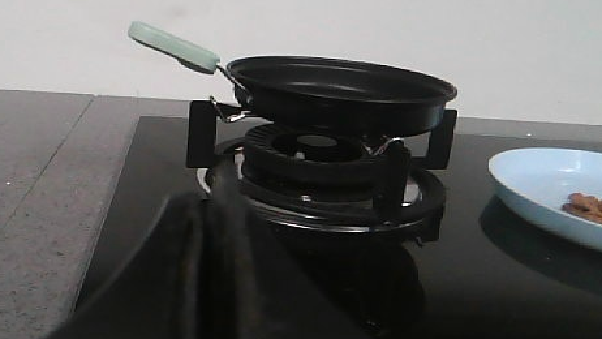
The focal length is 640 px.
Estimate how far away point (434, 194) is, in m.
0.461
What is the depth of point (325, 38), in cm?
73.8
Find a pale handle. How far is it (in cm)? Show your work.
Pixel: (172, 44)
Edge pixels: (129, 28), (219, 68)
Size in pixels = √((219 − 129)² + (68 − 28)²) = 98 px
True size ≈ 6.6 cm
Distance from the camera = focal length × true size ÷ size in pixels = 640 × 6.6 ÷ 98 = 43.1 cm
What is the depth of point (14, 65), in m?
0.733
